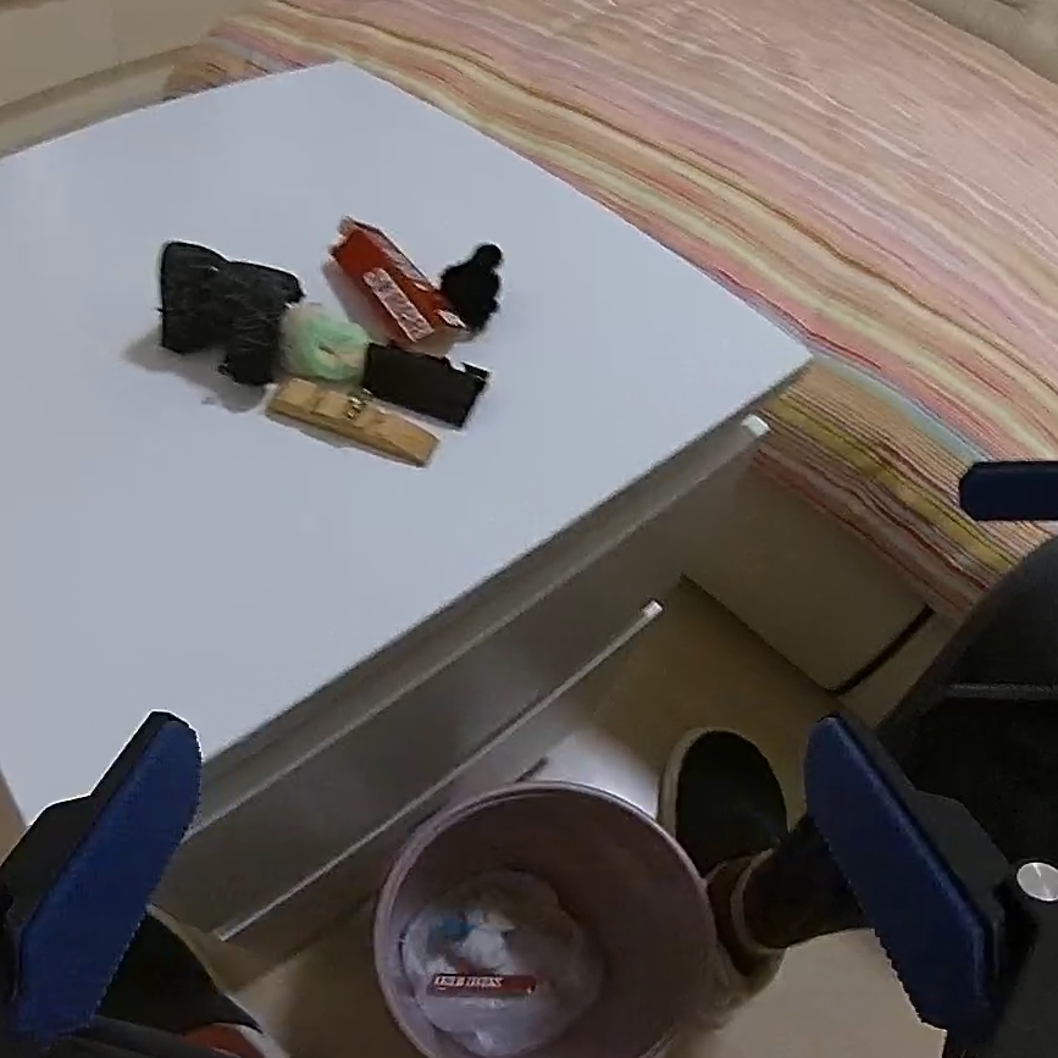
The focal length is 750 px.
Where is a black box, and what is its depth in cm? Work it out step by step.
Location: (419, 383)
Edge pixels: (364, 370), (476, 401)
Span in pixels = sqrt((476 - 364)^2 + (401 - 370)^2) = 116 px
Physical span: about 4.0 cm
Depth = focal length * physical span / span in pixels = 750 * 4.0 / 116 = 25.9 cm
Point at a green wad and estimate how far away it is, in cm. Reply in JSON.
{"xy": [319, 343], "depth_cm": 25.0}
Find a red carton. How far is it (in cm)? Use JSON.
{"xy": [386, 286], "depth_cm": 27.1}
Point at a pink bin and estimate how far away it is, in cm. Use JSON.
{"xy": [541, 932], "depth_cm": 56.1}
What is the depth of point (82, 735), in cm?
16.9
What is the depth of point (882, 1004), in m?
0.562
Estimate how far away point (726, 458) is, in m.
0.337
